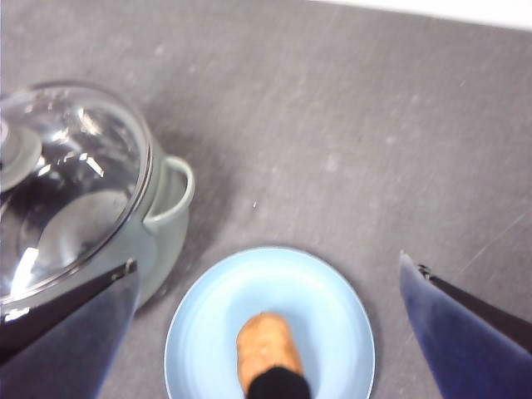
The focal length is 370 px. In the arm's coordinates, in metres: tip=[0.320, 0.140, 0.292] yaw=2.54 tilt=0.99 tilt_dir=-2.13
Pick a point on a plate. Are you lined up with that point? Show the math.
Plate: pixel (208, 332)
Spot straight below the gripper: (284, 381)
Offset right in the picture ≈ -0.079 m
Offset up in the picture ≈ 0.052 m
Picture right, in the arm's axes = (cos(yaw), sin(yaw)) = (cos(2.54), sin(2.54)) = (-0.824, 0.566)
Picture up, in the arm's axes = (-sin(yaw), cos(yaw)) = (-0.566, -0.824)
Move = offset right × picture right + offset up × picture up = -0.079 × (-0.824, 0.566) + 0.052 × (-0.566, -0.824) = (0.036, -0.088) m
New position = tip + move = (0.320, 0.140) + (0.036, -0.088) = (0.356, 0.052) m
Length of the move = √(0.036² + (-0.088)²) = 0.095 m
Lined up (within 0.02 m)? 0.095 ≥ 0.02, so no
